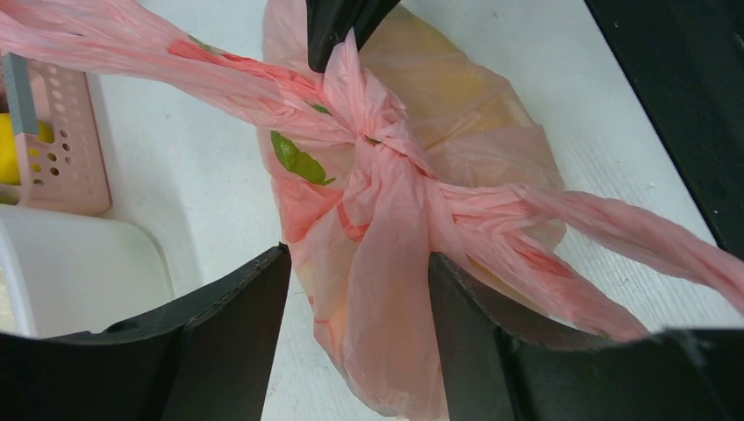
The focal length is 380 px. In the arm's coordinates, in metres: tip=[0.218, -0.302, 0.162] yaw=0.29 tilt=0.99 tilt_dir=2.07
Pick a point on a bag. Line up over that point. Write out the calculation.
Bag: at (404, 183)
Spot straight below the gripper: (361, 257)
Error right in the picture ≈ 0.017 m
Error up in the picture ≈ 0.029 m
Picture right, in the arm's axes = (cos(yaw), sin(yaw)) = (cos(0.29), sin(0.29)) = (0.958, 0.286)
Picture up, in the arm's axes = (-sin(yaw), cos(yaw)) = (-0.286, 0.958)
Move = error right × picture right + error up × picture up = 0.017 × (0.958, 0.286) + 0.029 × (-0.286, 0.958) = (0.008, 0.033) m
Goal = tip + move = (0.218, -0.302) + (0.008, 0.033) = (0.226, -0.269) m
Distance to move = √(0.008² + 0.033²) = 0.034 m
Already lined up (within 0.02 m)? 0.034 ≥ 0.02, so no
